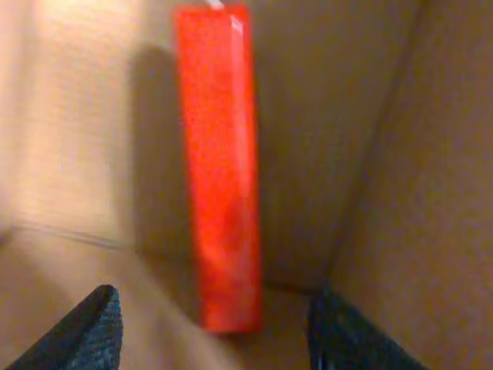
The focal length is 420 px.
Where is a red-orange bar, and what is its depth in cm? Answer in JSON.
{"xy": [213, 29], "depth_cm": 11.9}
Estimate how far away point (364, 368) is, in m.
0.062
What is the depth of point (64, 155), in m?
0.167
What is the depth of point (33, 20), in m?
0.146
